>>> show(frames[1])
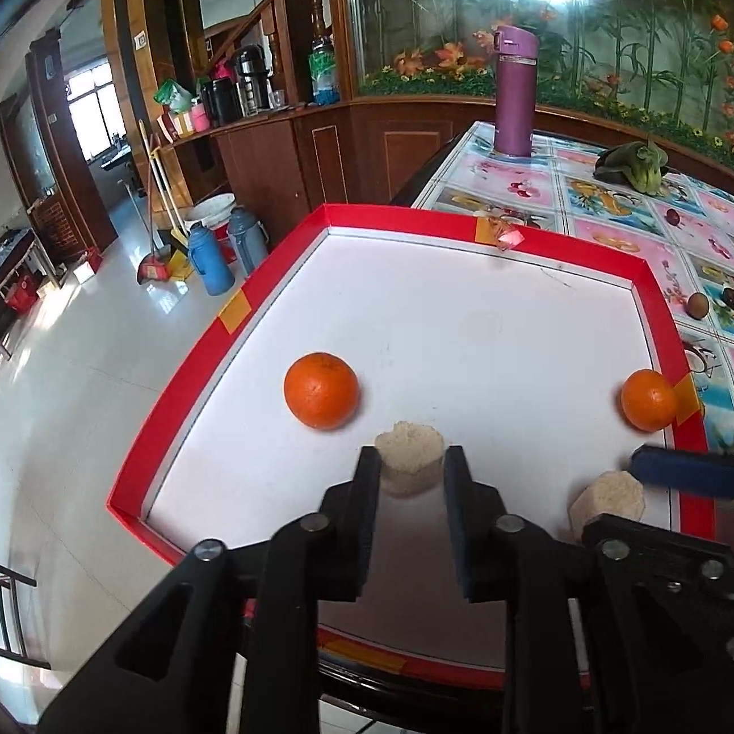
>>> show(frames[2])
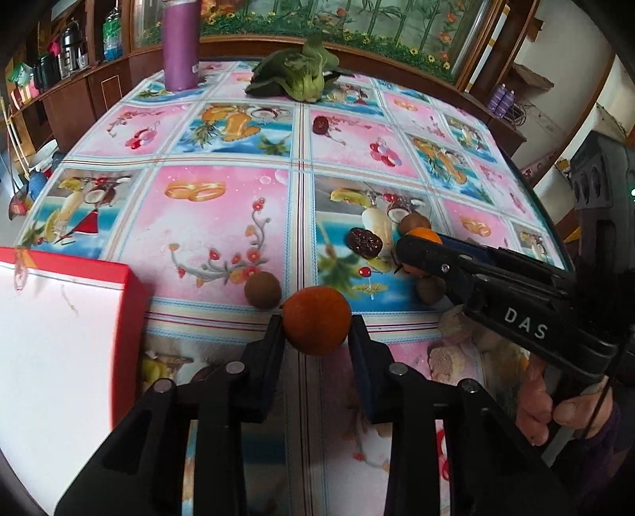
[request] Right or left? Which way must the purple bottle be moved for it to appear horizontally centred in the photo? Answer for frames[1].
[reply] left
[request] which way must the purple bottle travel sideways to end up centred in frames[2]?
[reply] left
